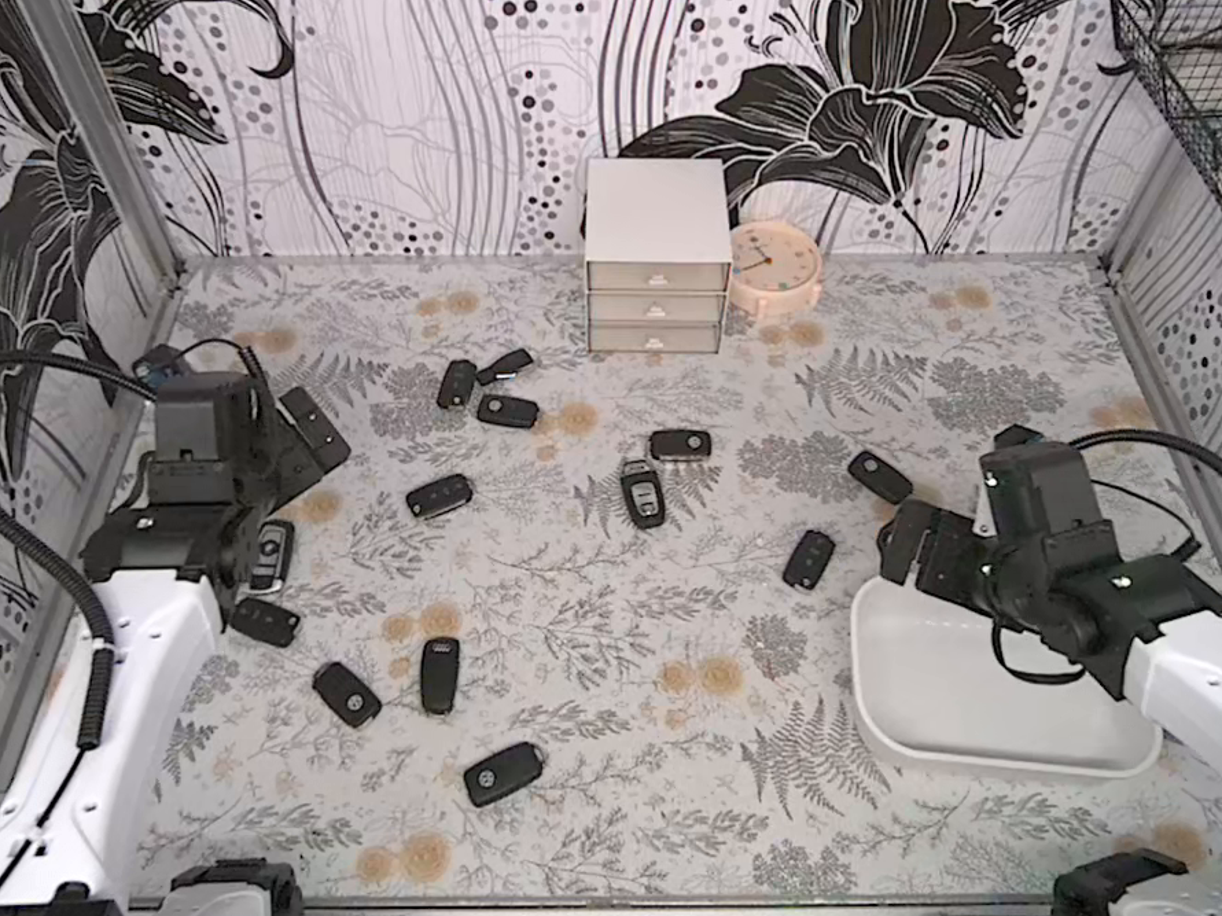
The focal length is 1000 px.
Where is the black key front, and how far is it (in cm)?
(496, 776), 83.5 cm
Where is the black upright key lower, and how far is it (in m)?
(440, 655), 0.903 m
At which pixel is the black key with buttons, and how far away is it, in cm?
(453, 490), 101.9 cm
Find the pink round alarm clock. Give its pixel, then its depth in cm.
(772, 262), 119.5 cm
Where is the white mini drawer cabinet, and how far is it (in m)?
(658, 228), 1.069 m
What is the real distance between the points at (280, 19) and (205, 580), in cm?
67.1
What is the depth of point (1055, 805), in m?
0.83
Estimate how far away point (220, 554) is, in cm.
57.9
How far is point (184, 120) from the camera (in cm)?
110.5
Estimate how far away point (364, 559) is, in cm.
98.3
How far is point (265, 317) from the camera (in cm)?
118.2
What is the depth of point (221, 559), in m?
0.58
